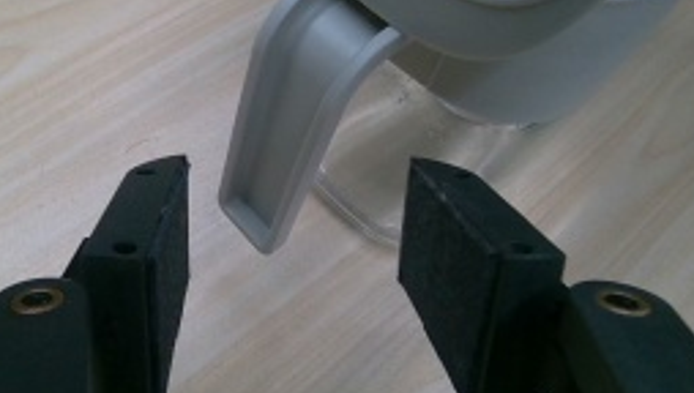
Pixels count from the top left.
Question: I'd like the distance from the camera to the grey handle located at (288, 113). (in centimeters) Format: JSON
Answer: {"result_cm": 12.6}

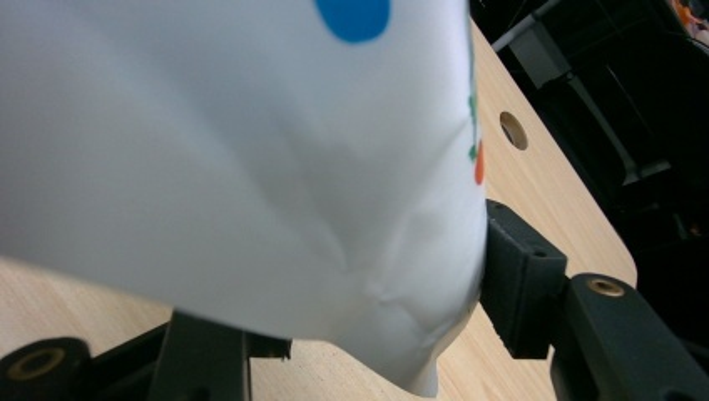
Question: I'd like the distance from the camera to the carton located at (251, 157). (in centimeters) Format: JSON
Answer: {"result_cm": 5.1}

